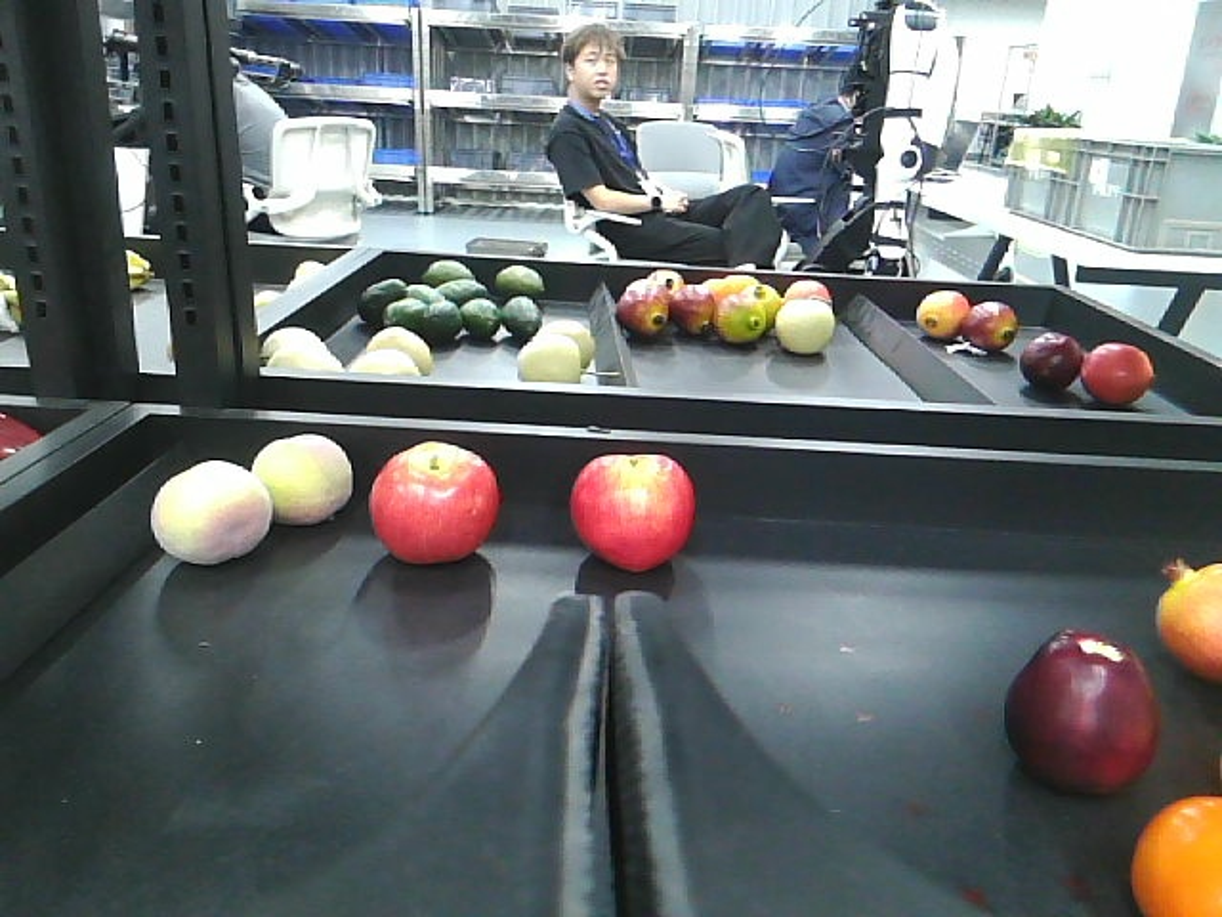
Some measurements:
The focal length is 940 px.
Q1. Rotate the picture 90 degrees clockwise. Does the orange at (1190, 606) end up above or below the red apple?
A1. below

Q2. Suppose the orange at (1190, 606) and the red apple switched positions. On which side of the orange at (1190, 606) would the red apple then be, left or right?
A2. right

